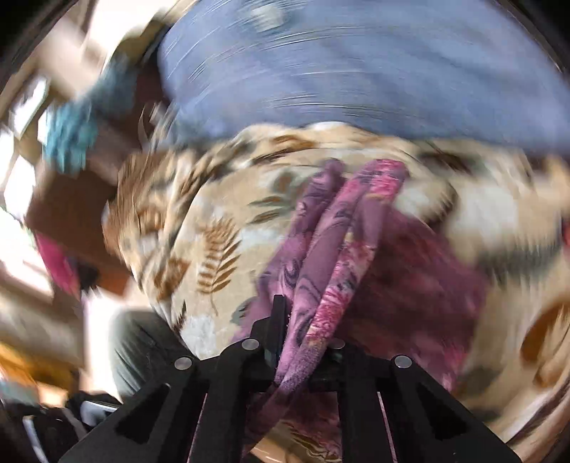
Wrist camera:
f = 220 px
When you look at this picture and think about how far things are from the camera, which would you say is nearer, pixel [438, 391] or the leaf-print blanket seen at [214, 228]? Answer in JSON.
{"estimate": "pixel [438, 391]"}

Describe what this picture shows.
A black gripper holds a bunched-up piece of purple and pink patterned fabric above a cream cloth printed with brown and green leaves, with blue fabric behind it and a blurry, cluttered room to the left.

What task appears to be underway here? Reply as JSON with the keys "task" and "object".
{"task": "picking up or handling fabric with a gripper", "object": "purple and pink patterned cloth"}

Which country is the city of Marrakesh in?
Morocco

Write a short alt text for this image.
A black gripper pinching purple patterned fabric over a leaf-print cloth.

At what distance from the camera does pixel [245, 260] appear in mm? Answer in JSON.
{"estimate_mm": 360}

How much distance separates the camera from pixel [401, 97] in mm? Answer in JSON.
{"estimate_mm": 253}

